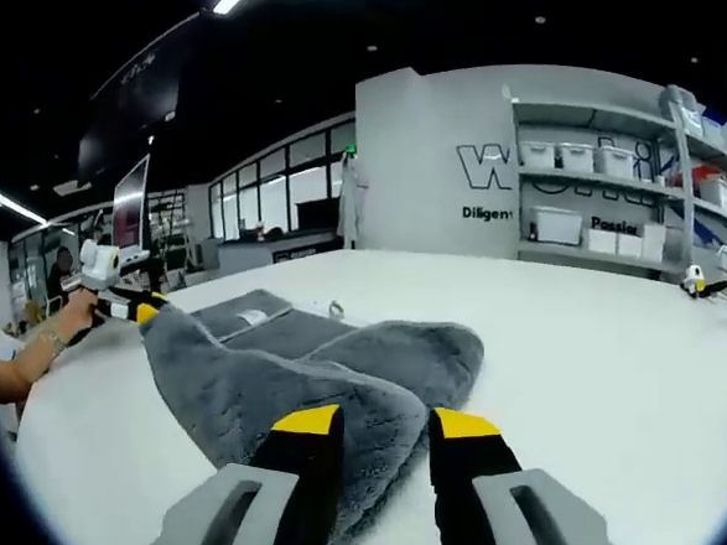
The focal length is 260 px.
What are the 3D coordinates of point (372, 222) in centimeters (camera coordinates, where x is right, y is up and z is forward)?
(9.2, 55.0, 284.0)

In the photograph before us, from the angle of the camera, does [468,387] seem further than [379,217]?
No

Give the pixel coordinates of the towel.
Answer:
(342, 377)

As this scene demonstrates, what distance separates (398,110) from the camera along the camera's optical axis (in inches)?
96.67

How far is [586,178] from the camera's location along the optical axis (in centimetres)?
126.3

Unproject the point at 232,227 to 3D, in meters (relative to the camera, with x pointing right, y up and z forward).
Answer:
(-3.162, 1.123, 5.701)

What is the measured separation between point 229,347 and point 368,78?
327.7 cm

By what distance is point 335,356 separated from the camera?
253mm

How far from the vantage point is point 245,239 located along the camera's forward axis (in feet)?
8.196

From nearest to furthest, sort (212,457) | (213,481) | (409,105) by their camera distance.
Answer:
(213,481) < (212,457) < (409,105)

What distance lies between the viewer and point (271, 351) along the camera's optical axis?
274mm

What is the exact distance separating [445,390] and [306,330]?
8.01 inches

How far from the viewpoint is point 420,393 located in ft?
0.614

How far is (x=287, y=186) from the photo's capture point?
441.9cm

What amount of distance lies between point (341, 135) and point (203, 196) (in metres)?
4.452

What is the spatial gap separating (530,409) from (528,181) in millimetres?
2477

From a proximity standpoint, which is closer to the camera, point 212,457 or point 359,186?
point 212,457

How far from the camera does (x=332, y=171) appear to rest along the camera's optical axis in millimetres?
3813
